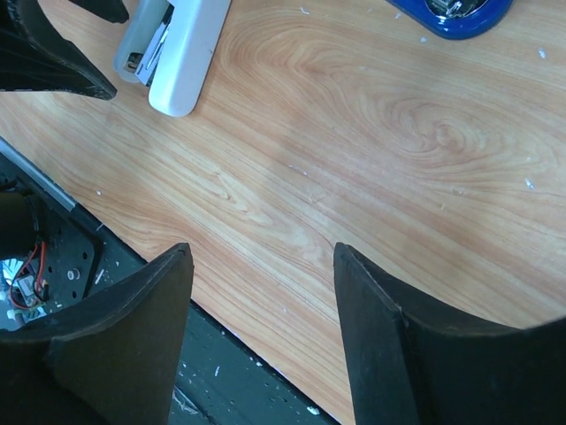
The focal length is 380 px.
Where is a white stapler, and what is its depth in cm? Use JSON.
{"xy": [165, 50], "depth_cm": 22.9}
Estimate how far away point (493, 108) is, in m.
0.167
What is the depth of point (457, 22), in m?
0.166
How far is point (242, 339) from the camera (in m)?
0.250
